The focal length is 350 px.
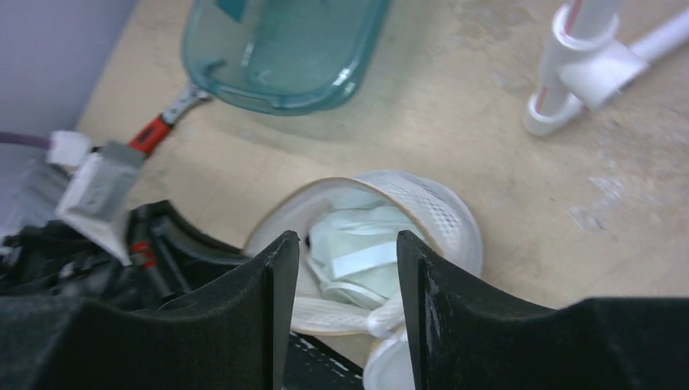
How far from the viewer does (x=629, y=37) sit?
0.356 meters

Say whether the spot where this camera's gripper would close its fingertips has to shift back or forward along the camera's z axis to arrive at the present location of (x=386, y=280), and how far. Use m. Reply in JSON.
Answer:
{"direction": "forward", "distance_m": 0.131}

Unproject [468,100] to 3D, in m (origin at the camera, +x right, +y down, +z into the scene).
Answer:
(0.133, -0.114, 0.399)

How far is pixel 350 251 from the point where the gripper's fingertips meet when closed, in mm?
142

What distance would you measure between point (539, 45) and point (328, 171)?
0.906 feet

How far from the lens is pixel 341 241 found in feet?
0.960

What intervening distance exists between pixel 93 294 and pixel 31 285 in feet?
0.157

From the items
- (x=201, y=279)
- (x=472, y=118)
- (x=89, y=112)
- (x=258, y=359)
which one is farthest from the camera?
(x=89, y=112)

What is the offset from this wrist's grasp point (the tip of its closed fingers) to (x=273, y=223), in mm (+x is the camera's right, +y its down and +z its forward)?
(-63, 4, 145)

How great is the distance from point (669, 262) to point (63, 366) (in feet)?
1.405

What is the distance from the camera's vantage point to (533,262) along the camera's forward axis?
0.352 m

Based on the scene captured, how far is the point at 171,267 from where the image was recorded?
250 millimetres

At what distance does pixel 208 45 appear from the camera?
46.2cm

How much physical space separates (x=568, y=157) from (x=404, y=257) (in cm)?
31.0

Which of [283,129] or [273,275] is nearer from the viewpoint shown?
[273,275]

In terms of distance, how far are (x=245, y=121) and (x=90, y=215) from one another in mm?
297

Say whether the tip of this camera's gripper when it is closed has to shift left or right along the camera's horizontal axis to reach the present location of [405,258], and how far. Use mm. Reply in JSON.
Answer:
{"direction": "right", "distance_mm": 21}

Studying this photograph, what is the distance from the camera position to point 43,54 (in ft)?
1.839

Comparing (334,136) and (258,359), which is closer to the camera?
(258,359)

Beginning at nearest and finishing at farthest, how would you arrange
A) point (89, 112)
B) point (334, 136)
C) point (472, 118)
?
1. point (472, 118)
2. point (334, 136)
3. point (89, 112)

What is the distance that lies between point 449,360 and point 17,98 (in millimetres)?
758

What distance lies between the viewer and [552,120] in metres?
0.322

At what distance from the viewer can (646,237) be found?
32.6 centimetres

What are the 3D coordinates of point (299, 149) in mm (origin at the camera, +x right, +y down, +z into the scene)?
(-67, -67, 457)

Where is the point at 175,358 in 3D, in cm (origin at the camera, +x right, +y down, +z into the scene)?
(-2.6, 2.3, 5.2)

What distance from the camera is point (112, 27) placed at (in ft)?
2.051
